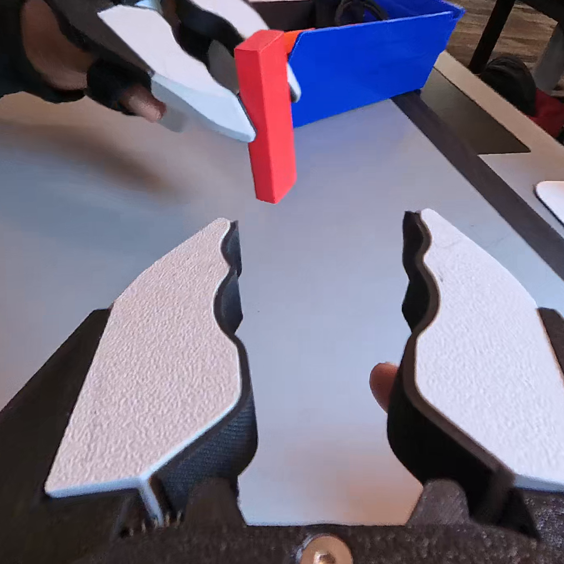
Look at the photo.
(1) Range to the blue bin located at (x=370, y=57), in centimetres? Roughly is fine.
Solution: Approx. 43 centimetres.
(2) Range to the surface at (x=26, y=28), in centimetres? Roughly is fine.
Solution: Approx. 29 centimetres.
(3) Range to the surface at (x=435, y=157), in centimetres? Roughly is fine.
Solution: Approx. 45 centimetres.
(4) Range to the surface at (x=30, y=179), in centimetres? Roughly is fine.
Solution: Approx. 33 centimetres.
(5) Range to the surface at (x=135, y=256), in centimetres? Roughly is fine.
Solution: Approx. 30 centimetres.
(6) Range to the surface at (x=278, y=458), in centimetres? Roughly is fine.
Solution: Approx. 23 centimetres.
